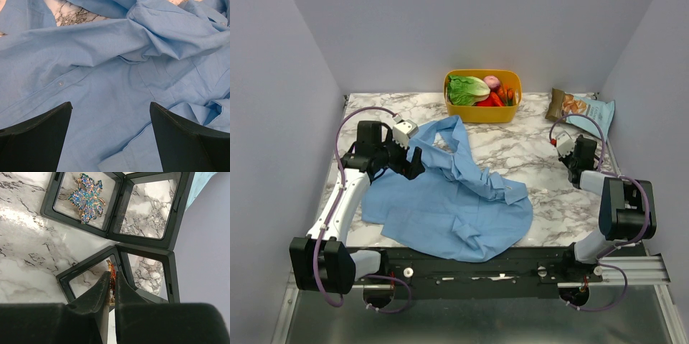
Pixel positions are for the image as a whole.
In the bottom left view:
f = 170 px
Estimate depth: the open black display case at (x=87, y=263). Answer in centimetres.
That's 16.8 centimetres.
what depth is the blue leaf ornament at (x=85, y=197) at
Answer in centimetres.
That's 14.0 centimetres.
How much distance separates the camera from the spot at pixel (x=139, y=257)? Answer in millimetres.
The depth is 224 millimetres.
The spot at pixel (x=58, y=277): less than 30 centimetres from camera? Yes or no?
yes
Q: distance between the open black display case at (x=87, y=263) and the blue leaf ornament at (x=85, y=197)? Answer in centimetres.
Approximately 6.3 centimetres.
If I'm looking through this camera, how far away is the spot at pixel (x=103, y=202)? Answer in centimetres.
That's 15.9 centimetres.
